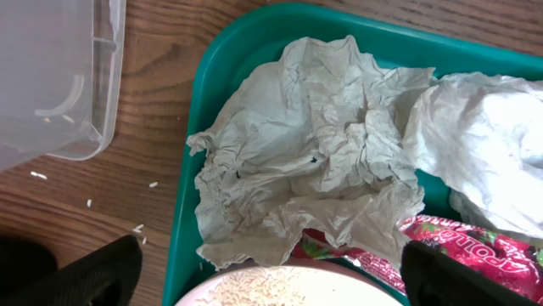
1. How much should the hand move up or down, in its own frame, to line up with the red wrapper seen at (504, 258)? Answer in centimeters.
Shift 2.3 cm down.
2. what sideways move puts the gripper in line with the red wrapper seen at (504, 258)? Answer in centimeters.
From here, 10.4 cm to the right.
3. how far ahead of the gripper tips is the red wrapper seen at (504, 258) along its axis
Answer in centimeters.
Approx. 1.8 cm.
